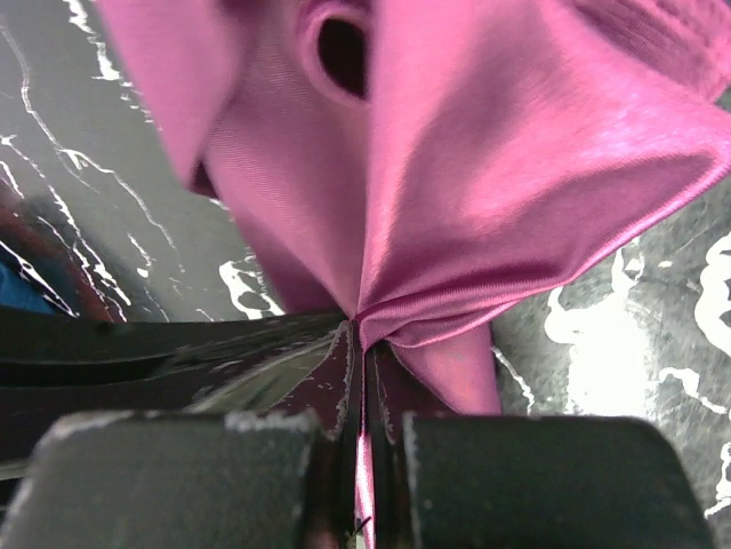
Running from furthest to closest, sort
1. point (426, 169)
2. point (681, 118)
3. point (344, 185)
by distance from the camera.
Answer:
1. point (344, 185)
2. point (426, 169)
3. point (681, 118)

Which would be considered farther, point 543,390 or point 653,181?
point 543,390

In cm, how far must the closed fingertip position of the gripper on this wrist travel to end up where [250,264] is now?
6.1

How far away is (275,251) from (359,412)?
0.260ft

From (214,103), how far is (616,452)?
12.2 centimetres

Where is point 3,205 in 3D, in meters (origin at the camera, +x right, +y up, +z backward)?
(-0.184, 0.037, -0.222)

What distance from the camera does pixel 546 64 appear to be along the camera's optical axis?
83mm

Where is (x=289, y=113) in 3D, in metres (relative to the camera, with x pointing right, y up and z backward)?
(-0.021, 0.044, -0.119)

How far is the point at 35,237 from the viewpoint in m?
0.23

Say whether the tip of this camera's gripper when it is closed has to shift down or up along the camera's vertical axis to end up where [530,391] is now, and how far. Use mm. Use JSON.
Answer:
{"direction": "down", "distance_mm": 22}

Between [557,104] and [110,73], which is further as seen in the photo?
[110,73]

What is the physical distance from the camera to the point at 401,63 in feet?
0.29

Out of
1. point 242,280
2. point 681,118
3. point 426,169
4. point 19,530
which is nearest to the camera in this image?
point 19,530

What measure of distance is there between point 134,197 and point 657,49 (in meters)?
0.18

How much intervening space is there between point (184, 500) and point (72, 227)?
22.7cm

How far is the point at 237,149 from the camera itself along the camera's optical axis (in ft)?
0.42

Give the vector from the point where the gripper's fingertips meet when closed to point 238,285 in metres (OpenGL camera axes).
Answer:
(-0.055, 0.017, -0.042)

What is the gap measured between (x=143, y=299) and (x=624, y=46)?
226mm

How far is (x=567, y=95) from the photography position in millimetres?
85

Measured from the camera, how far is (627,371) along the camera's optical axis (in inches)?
5.65

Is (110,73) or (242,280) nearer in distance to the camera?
(110,73)

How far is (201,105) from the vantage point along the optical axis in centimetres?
12.1

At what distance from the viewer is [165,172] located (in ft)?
0.54

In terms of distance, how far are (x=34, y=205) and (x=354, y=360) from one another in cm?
19.5

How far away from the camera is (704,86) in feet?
0.27

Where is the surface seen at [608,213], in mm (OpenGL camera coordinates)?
(51, 14, -96)

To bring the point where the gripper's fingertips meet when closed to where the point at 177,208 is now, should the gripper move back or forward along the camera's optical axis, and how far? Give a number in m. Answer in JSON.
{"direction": "forward", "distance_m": 0.026}
